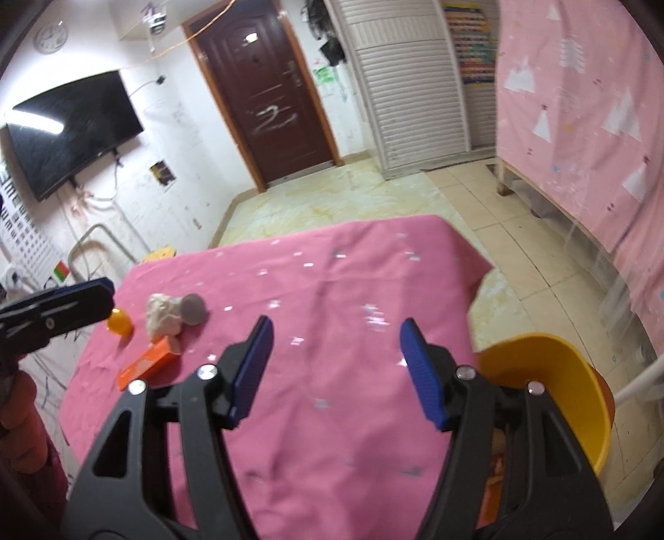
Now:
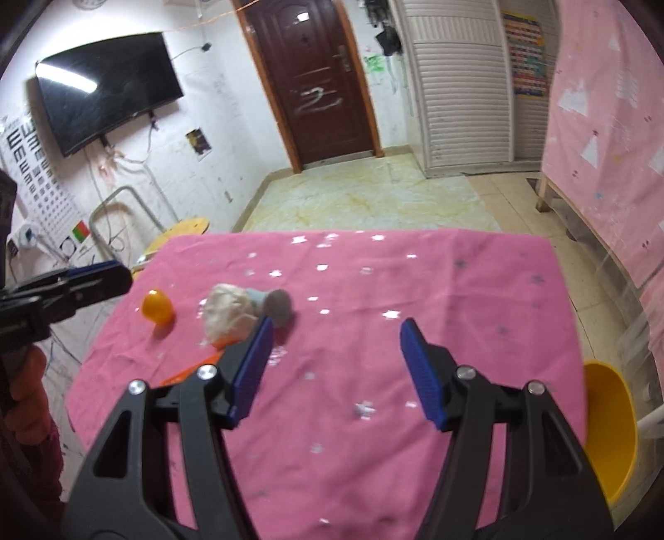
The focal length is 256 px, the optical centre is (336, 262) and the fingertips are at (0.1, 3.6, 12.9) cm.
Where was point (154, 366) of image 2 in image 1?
[117, 370]
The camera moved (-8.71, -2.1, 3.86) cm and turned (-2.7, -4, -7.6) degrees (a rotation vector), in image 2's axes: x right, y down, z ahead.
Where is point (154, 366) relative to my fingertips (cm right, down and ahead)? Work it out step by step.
In image 1: (117, 370)
Lens distortion: too large to triangulate
Depth ≈ 20.5 cm
Right of the camera ≈ -19.5 cm
Down from the camera ≈ 11.2 cm
Offset = (right, down, depth) - fingertips = (-19.5, 11.2, 20.5) - (0.1, 3.6, 12.9) = (-19.6, 7.6, 7.6) cm
Between the fingers? no
